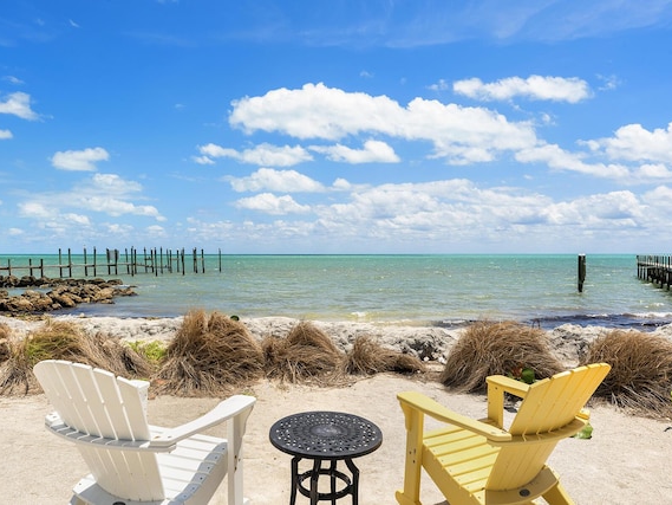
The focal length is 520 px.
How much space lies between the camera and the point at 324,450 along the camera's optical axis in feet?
7.54

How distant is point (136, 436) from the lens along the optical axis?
1.97 meters

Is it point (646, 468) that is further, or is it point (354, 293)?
point (354, 293)

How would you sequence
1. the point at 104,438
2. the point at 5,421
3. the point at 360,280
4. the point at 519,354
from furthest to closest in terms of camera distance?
1. the point at 360,280
2. the point at 519,354
3. the point at 5,421
4. the point at 104,438

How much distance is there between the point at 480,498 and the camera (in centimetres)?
215

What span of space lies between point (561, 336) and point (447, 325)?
6370 mm

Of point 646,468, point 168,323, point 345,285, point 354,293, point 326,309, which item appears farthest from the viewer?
point 345,285

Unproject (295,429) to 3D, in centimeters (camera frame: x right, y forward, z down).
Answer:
(-20, 253, 86)

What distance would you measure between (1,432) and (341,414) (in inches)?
117

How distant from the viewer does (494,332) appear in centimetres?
551

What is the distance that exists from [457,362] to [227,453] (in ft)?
11.7

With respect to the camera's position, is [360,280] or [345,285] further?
[360,280]

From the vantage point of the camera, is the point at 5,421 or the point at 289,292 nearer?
the point at 5,421

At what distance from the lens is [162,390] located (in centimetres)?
512

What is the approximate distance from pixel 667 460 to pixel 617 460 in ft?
1.16

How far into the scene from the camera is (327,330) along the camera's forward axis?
8.83 meters

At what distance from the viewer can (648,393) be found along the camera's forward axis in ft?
15.6

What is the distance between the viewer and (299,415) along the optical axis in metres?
2.72

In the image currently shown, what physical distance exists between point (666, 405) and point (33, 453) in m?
5.15

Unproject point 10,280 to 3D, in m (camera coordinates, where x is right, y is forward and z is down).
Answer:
(-20.17, 31.92, 1.77)

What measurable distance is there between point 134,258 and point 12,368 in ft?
128

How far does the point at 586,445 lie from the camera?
12.9 feet

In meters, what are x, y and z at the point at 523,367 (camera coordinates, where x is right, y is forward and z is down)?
(1.88, 5.25, 1.15)
